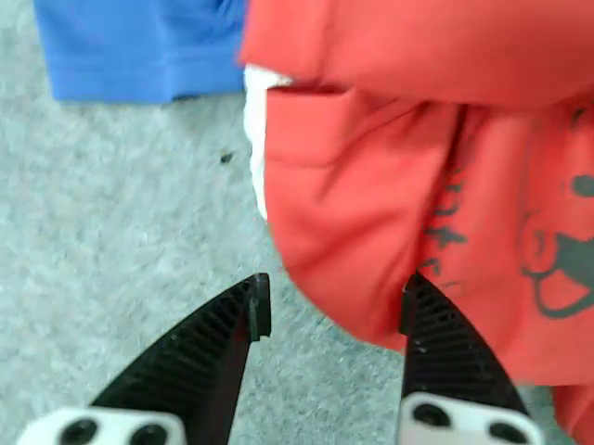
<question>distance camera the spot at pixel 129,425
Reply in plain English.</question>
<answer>Looks like 7.2 centimeters.</answer>
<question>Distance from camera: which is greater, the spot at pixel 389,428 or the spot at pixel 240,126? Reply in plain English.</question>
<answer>It would be the spot at pixel 389,428.</answer>
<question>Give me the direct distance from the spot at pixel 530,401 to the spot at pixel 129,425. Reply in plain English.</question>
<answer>About 20.6 centimeters apart.</answer>
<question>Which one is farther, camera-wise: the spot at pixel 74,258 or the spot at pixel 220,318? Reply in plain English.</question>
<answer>The spot at pixel 74,258 is further away.</answer>
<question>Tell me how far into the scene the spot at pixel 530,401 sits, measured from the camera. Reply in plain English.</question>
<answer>Roughly 20.6 centimeters from the viewpoint.</answer>
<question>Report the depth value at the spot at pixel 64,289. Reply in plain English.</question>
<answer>The camera is 19.6 centimeters from the spot at pixel 64,289.</answer>
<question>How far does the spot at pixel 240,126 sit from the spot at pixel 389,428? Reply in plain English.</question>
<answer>It comes to 16.8 centimeters.</answer>
